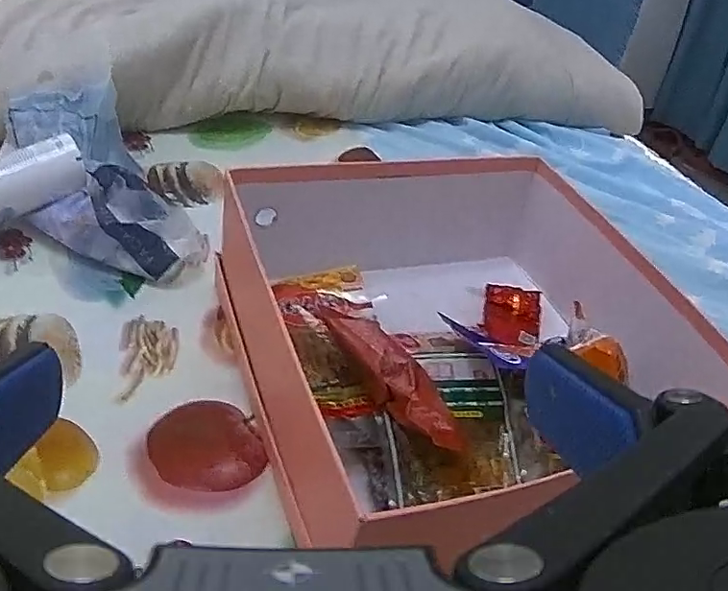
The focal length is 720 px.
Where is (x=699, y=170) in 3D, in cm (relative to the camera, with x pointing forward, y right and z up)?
(231.3, 119.2, 40.0)

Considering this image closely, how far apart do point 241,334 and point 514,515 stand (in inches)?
10.34

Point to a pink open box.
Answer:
(662, 272)

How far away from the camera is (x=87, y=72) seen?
27.85 inches

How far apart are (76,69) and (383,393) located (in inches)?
20.01

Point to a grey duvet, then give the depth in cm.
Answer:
(105, 42), 74.2 cm

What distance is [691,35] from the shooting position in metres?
2.255

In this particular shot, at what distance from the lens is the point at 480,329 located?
0.627 m

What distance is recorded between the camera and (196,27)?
800mm

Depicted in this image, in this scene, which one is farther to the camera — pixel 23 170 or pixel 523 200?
pixel 523 200

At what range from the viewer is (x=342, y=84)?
870 mm

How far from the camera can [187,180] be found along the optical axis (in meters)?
0.751

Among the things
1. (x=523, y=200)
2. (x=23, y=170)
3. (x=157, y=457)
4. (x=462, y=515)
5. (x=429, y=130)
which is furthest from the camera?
(x=429, y=130)

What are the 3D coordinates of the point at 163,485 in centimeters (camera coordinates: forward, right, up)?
(45.9, -13.1, -13.1)

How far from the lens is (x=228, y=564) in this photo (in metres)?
0.063

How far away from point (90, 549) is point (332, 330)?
0.416 m

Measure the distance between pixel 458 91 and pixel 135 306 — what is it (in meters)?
0.542

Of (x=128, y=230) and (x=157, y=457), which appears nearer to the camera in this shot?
(x=157, y=457)

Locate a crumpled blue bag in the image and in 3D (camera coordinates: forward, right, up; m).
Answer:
(105, 205), at (0.613, -0.232, 0.077)

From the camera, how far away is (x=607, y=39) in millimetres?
1741
